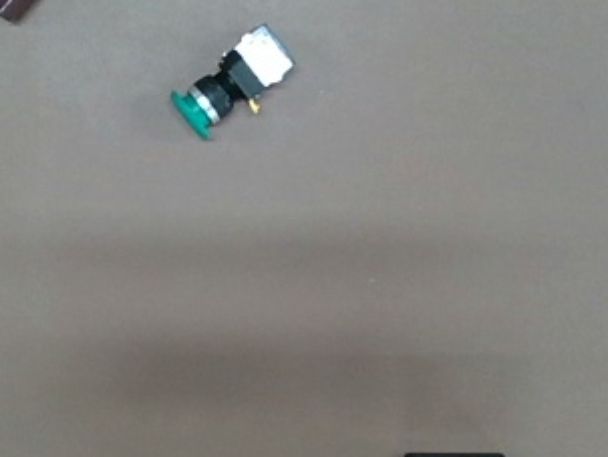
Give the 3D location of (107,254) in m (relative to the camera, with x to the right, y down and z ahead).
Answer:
(-0.136, 0.018, 0.529)

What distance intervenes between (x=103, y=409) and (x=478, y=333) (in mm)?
272

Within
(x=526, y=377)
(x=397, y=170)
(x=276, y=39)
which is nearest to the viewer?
(x=276, y=39)

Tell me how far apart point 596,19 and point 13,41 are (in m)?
0.391

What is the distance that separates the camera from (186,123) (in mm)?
521

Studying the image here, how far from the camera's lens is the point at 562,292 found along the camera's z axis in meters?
0.572

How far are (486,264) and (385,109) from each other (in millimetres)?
131

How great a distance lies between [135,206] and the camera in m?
0.526

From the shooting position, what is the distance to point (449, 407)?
57.6 centimetres

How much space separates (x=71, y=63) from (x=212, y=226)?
145 millimetres

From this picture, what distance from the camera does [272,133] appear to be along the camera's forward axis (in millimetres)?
529

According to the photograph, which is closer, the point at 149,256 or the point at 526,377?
the point at 149,256

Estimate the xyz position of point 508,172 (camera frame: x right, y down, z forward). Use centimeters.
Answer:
(13.9, -3.9, 55.2)

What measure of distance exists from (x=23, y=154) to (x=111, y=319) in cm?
12.9

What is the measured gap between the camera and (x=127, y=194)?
20.63 inches

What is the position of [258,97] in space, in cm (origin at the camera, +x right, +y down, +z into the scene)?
(-3.0, -8.6, 50.8)

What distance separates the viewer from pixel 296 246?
54.4cm

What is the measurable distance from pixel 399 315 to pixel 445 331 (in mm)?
36

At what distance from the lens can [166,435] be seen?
555 millimetres

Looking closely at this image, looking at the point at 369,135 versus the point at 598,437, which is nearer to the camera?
the point at 369,135

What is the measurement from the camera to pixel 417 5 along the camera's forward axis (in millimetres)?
526

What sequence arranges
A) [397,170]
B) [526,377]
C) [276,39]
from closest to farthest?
1. [276,39]
2. [397,170]
3. [526,377]
